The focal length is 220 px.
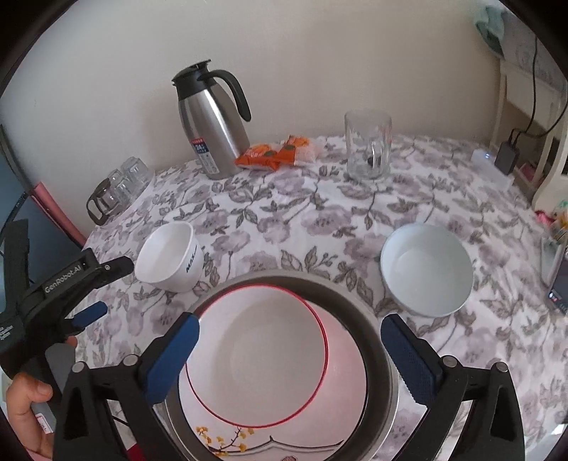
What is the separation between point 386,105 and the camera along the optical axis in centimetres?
41.1

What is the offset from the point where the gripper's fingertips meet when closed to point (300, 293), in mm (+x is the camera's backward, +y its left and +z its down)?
(-83, -11, 6)

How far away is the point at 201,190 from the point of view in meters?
0.466

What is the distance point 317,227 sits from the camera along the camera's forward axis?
325 mm

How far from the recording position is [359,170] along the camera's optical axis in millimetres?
349

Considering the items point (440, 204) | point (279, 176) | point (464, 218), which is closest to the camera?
point (464, 218)

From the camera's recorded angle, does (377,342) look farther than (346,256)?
No

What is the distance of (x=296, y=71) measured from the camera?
1.247 ft

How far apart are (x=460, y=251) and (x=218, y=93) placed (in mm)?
493

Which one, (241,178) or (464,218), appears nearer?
(464,218)

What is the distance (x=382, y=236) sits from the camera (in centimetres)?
28.9

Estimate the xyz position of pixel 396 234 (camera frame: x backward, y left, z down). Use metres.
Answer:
(-0.227, -0.124, -0.018)

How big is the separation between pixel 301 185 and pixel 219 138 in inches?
7.97

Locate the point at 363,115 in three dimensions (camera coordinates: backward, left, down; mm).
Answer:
(-299, -127, -226)

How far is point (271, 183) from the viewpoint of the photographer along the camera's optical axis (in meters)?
0.394

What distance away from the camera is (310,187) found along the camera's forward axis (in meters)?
0.378

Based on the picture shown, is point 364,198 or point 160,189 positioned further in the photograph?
point 160,189

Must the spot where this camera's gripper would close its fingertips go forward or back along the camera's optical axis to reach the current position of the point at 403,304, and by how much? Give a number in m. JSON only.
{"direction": "forward", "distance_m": 0.053}

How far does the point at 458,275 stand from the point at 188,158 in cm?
72.8

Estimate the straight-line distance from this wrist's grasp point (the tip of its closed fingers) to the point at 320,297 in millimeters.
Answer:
80

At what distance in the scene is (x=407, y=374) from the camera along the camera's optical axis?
0.234 ft

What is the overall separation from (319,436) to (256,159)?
46.4 centimetres

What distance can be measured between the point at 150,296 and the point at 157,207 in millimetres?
267

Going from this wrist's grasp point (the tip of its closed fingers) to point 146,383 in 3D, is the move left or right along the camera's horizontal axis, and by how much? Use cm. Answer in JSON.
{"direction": "left", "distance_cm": 5.2}

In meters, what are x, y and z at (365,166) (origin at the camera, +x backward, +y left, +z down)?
(-0.333, -0.130, -0.142)

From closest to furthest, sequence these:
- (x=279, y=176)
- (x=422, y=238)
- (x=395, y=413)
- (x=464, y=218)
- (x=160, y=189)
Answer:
(x=395, y=413) → (x=422, y=238) → (x=464, y=218) → (x=279, y=176) → (x=160, y=189)

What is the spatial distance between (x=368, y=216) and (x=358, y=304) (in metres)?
0.173
